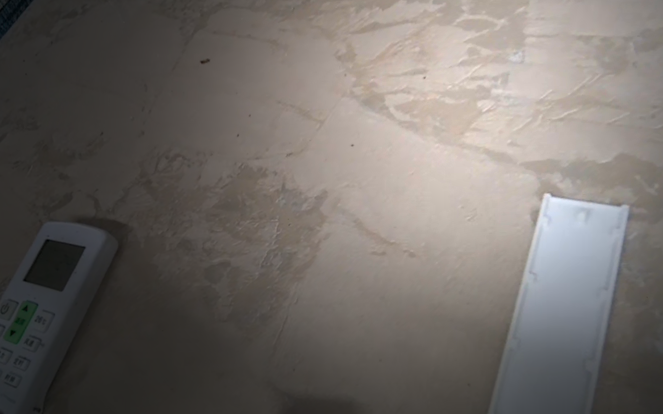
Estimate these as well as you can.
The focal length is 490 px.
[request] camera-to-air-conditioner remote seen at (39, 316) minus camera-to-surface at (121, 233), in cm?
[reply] -4.2
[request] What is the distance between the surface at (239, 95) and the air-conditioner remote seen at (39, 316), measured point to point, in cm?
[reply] 17.1
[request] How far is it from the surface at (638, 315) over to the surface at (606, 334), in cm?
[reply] 1.3
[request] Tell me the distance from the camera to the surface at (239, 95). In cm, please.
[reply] 31.4
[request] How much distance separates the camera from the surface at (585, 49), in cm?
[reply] 26.0
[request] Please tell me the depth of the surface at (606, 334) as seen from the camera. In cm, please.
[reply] 18.7
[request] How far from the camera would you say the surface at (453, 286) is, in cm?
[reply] 21.1
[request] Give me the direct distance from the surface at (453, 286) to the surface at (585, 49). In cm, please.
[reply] 13.1
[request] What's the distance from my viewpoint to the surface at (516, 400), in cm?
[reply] 18.2
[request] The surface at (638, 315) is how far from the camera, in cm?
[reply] 18.9
